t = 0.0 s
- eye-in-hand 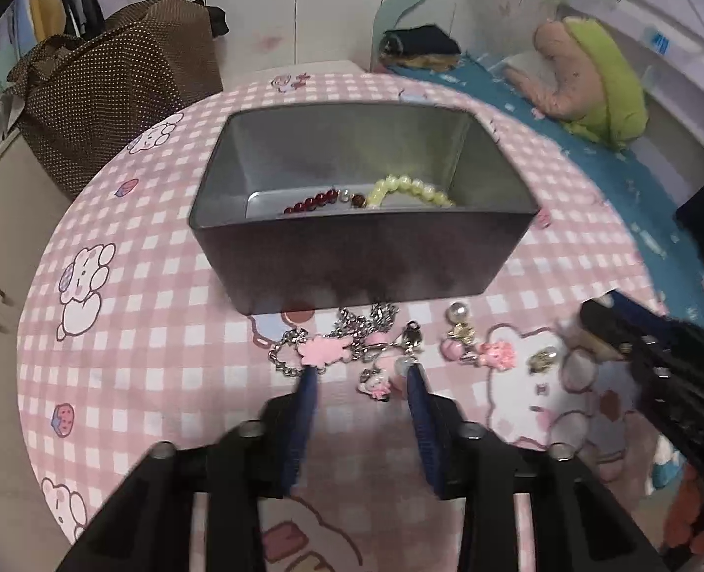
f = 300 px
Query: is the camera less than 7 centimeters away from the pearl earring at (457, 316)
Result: No
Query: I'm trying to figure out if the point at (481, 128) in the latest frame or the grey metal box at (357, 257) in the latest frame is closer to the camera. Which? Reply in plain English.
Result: The grey metal box at (357, 257) in the latest frame.
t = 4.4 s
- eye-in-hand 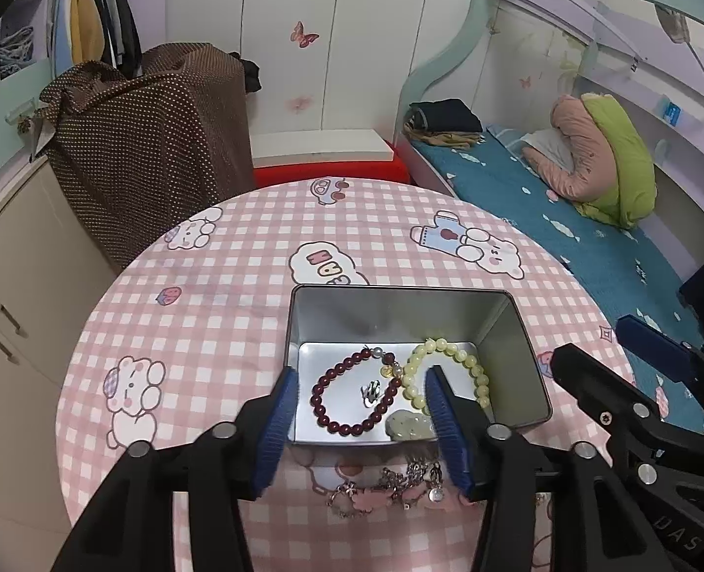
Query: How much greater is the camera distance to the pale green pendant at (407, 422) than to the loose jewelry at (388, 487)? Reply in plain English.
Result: by 3 centimeters
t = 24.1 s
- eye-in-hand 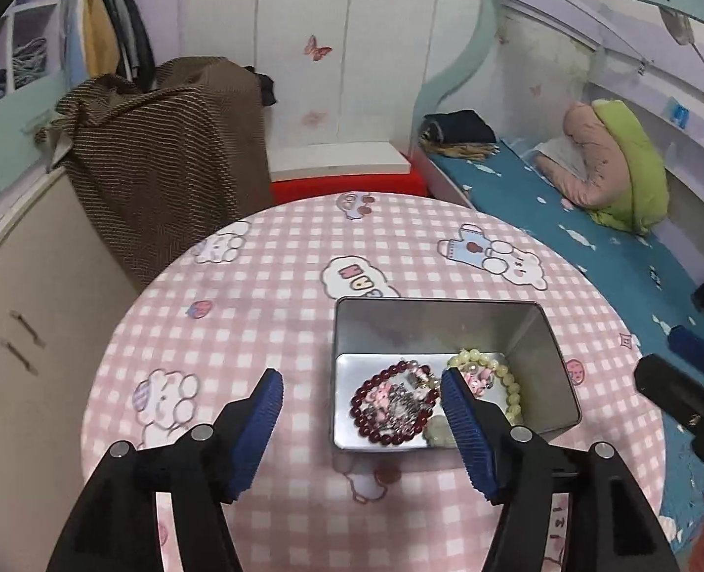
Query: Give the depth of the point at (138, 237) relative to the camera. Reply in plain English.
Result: Maybe 75 centimeters.
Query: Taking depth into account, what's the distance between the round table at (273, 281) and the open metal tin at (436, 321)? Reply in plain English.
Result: About 16 centimeters, straight-line.
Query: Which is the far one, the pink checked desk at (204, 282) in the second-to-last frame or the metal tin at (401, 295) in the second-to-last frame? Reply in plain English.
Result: The pink checked desk sits farther back.
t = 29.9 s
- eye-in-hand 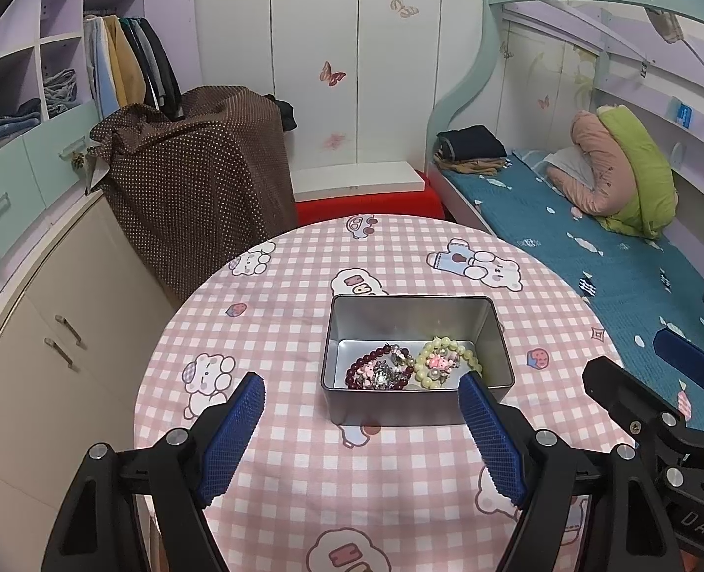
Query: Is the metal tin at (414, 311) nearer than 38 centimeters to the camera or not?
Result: Yes
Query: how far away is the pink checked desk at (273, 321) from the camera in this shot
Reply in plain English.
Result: It's about 34 centimeters away.
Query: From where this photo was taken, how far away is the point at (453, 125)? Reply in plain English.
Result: Roughly 142 centimeters from the viewpoint.
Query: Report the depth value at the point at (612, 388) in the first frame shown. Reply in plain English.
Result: It's 13 centimeters away.
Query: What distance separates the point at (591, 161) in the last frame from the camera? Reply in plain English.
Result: The camera is 102 centimeters from the point at (591, 161) in the last frame.
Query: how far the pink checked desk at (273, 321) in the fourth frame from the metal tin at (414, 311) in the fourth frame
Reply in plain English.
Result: Somewhere around 16 centimeters.
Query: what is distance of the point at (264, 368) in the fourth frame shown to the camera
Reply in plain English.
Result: 30 centimeters from the camera.
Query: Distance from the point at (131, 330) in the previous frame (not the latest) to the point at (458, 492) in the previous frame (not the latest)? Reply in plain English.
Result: That's roughly 31 centimeters.
